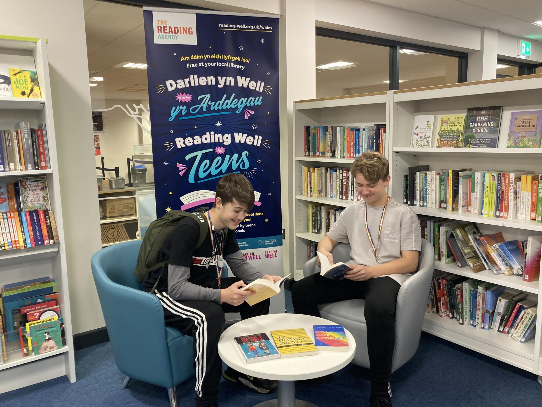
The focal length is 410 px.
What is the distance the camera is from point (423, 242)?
8.23 ft

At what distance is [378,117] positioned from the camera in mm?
3268

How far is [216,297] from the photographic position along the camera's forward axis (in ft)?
6.48

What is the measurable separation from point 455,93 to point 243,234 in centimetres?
172

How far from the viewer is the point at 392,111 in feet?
9.09

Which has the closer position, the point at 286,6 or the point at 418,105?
the point at 418,105

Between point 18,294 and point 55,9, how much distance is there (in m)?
1.74

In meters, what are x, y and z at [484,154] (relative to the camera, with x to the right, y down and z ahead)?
(1.37, -0.32, 2.64)

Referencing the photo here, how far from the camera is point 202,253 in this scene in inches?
82.4

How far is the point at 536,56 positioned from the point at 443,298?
573 centimetres

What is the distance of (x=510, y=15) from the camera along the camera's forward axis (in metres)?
4.88

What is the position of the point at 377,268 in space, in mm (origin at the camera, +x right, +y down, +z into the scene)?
(598, 365, 2299)

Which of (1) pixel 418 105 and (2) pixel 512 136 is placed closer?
(2) pixel 512 136

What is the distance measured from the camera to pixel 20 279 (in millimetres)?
2551

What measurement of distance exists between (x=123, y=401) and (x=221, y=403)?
538mm

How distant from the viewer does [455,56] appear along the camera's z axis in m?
5.77

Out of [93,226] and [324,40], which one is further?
[324,40]

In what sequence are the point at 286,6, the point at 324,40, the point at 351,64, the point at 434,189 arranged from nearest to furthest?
the point at 434,189
the point at 286,6
the point at 324,40
the point at 351,64

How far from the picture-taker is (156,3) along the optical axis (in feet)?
10.3

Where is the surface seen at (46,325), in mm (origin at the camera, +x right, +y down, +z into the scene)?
(-1290, 703, 2363)

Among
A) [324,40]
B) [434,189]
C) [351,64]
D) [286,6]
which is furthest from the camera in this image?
[351,64]

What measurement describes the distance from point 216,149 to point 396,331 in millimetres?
1733

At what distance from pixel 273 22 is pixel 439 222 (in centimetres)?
190
